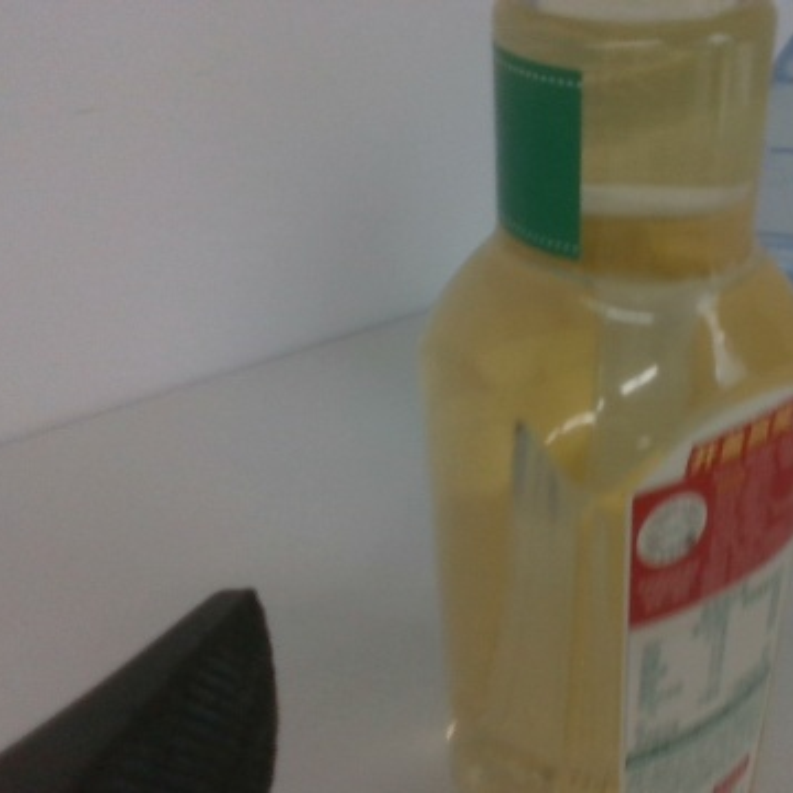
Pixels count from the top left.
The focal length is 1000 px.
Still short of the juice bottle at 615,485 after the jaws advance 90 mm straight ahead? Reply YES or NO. NO.
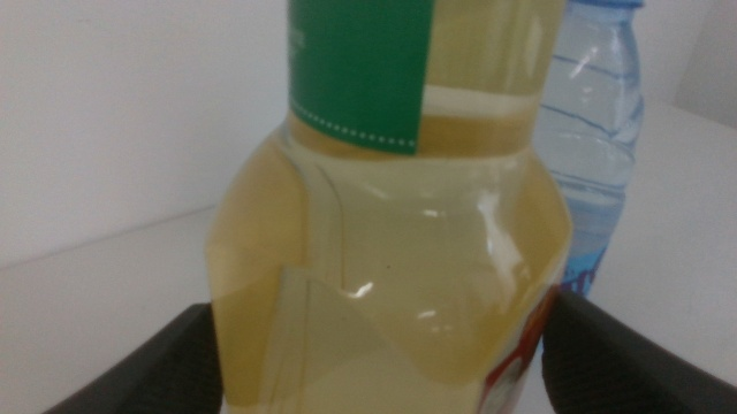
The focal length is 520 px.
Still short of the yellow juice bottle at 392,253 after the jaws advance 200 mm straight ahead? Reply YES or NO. NO.
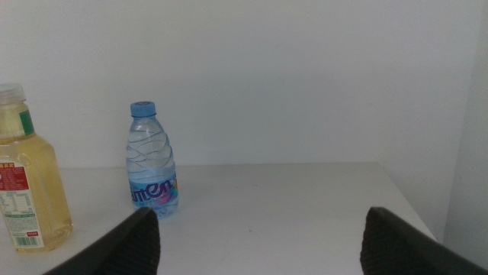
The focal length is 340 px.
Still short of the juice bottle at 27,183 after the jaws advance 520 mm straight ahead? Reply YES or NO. NO.
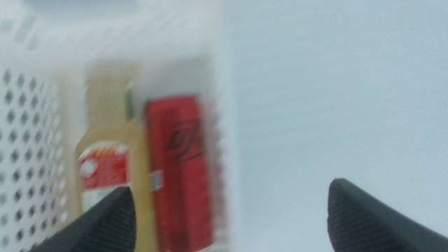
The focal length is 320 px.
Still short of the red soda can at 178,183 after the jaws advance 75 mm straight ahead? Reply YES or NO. YES.
